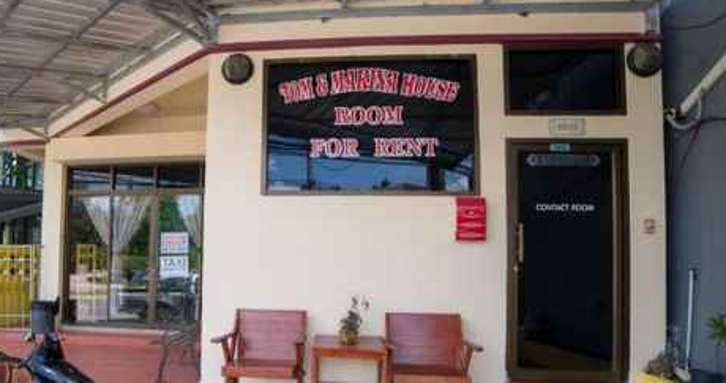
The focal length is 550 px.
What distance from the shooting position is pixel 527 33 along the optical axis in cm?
452

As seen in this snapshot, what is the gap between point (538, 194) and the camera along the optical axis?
447 cm

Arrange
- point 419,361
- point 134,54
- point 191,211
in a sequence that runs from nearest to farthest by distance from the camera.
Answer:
point 419,361
point 134,54
point 191,211

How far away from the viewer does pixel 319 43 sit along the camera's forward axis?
4.43 m

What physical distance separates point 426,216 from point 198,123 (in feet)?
12.5

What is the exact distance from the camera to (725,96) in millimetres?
4086

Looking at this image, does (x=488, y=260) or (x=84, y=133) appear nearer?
(x=488, y=260)

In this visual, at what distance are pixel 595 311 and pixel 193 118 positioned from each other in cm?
507

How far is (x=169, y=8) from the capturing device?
13.4 ft

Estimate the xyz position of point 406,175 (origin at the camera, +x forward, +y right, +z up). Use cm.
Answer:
(440, 32, 12)

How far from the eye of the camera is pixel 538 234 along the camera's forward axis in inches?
175

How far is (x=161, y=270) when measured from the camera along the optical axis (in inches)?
268

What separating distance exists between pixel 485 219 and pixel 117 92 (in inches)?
164

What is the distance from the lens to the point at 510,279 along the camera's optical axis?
4348 millimetres

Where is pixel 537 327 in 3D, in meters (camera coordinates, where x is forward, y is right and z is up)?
(4.38, 1.30, -1.03)

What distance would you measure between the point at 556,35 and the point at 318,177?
2138 millimetres

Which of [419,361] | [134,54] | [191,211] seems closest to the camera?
[419,361]

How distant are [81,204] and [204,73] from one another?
3.30 m

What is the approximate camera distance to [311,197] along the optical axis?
4.34m

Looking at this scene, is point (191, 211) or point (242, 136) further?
point (191, 211)

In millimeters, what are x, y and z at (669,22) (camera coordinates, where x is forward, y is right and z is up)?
(4678, 2347, 1303)

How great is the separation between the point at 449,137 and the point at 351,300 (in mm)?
1473

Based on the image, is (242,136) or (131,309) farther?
(131,309)
